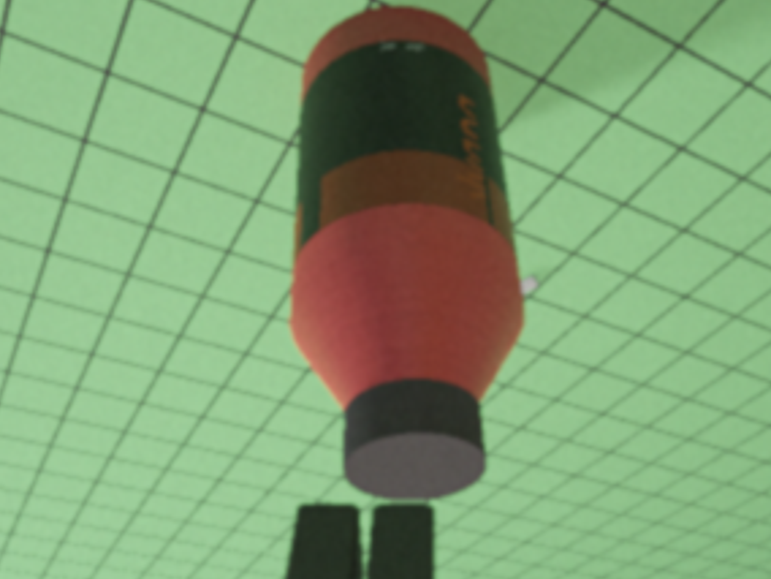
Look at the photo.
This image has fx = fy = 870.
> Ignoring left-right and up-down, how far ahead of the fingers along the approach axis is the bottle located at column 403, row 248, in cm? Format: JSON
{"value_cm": 6.7}
